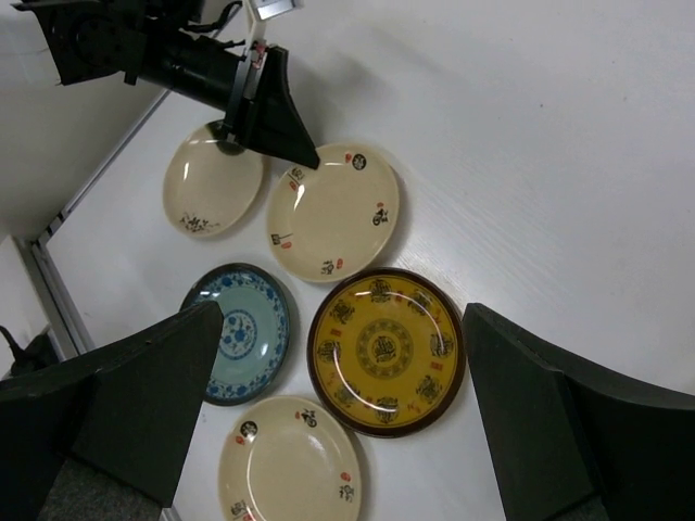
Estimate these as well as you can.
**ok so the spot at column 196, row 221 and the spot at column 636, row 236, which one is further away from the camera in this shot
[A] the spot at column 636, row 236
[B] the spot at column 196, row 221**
B

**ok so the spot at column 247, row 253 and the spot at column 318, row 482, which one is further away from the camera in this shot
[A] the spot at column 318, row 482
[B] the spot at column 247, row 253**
B

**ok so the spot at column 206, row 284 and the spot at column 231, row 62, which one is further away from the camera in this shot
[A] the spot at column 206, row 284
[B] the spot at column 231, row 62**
A

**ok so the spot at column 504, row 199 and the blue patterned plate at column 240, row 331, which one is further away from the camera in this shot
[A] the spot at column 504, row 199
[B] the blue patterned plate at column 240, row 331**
B

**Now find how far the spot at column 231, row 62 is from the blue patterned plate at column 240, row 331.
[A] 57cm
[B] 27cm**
B

